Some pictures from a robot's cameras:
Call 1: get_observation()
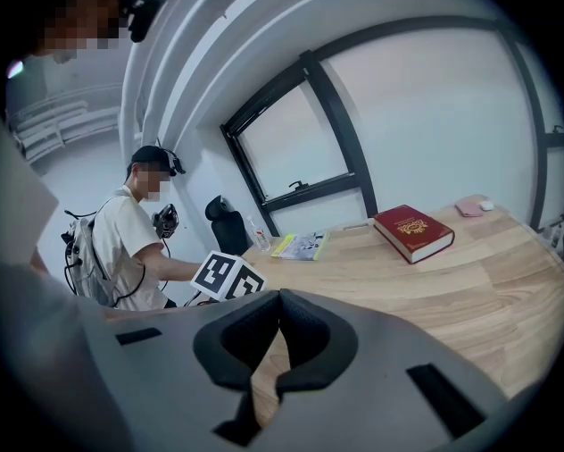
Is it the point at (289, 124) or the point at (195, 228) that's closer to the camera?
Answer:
The point at (289, 124)
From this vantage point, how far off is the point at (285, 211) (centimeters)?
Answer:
About 126.6 centimetres
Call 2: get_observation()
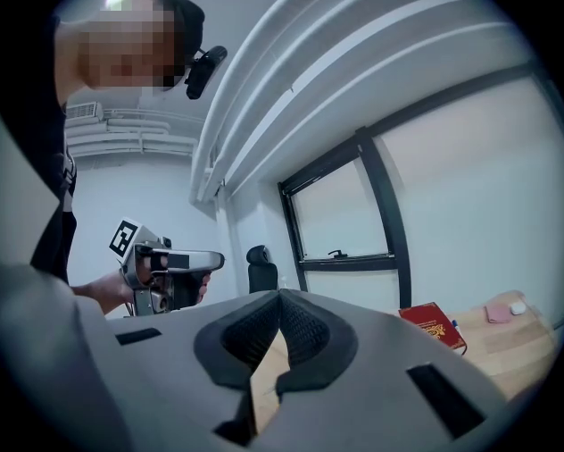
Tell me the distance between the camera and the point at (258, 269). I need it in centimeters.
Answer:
About 128.0 centimetres
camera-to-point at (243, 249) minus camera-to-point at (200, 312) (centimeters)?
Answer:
About 163.9 centimetres
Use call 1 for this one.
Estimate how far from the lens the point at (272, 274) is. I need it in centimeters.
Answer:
About 56.8 centimetres
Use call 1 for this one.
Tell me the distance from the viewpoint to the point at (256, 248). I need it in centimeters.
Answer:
About 89.6 centimetres
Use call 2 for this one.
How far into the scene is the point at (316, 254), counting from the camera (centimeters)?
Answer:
About 125.2 centimetres
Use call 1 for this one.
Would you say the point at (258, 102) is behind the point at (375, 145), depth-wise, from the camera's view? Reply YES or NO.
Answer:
YES
